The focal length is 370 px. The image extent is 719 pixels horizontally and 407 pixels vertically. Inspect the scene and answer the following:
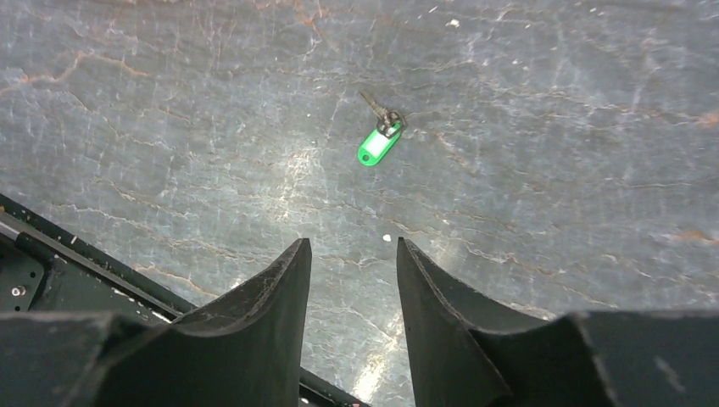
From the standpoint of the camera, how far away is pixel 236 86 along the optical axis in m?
0.35

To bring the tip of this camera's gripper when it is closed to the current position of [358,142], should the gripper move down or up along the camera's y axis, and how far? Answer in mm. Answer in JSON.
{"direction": "up", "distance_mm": 74}

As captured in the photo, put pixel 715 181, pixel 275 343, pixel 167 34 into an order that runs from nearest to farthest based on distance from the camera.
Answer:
pixel 275 343
pixel 715 181
pixel 167 34

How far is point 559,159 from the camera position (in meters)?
0.32

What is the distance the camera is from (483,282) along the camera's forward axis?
329 mm

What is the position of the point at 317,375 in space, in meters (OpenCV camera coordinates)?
(-0.039, 0.164, 0.349)

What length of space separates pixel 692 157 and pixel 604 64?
0.354ft

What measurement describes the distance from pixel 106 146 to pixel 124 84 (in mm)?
65

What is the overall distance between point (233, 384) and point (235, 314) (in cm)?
2.1

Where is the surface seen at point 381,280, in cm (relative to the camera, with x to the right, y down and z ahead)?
(2.2, 7.0, 33.9)

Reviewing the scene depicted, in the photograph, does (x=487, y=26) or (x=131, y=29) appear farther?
(x=131, y=29)

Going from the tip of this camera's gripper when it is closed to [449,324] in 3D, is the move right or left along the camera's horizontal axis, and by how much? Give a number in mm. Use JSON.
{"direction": "right", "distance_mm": 19}

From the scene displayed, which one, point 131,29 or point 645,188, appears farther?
point 131,29

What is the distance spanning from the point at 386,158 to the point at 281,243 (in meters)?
0.13

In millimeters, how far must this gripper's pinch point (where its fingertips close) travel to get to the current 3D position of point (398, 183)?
194

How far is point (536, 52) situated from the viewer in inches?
12.56

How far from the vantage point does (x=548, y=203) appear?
32.1 cm

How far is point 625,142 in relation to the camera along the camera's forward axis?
0.31 metres

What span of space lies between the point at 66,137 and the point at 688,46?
58.6 centimetres

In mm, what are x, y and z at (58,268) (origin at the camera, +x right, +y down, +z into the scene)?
(-312, 67, 376)

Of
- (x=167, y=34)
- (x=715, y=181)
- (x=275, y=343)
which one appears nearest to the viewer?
(x=275, y=343)

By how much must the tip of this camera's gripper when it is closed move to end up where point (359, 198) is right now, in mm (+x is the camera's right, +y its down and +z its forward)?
(3, -23, 191)

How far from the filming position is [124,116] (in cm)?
36.4

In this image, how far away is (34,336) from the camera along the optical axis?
0.03 m

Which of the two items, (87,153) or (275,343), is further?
(87,153)

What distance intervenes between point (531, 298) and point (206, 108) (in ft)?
1.15

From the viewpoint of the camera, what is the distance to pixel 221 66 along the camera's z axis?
1.153ft
